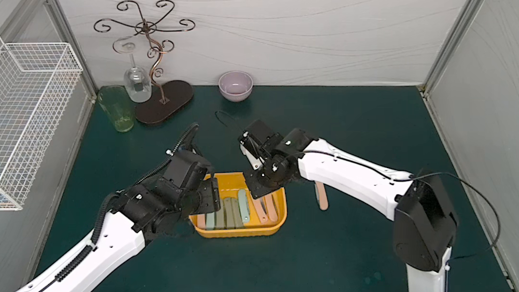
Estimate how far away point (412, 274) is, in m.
0.58
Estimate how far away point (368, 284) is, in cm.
83.2
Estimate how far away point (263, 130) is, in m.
0.70
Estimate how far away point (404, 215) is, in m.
0.48
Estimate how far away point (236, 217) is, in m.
0.92
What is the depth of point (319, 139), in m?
0.63
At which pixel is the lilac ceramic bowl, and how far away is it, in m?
(234, 87), 1.208 m
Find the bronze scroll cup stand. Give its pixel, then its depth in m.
(166, 103), 1.179 m
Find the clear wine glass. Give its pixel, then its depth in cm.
(142, 91), 94.3 cm
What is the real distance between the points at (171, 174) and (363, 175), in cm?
30.9
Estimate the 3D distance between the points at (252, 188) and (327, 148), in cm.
24.1
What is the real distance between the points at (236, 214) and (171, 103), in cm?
45.7
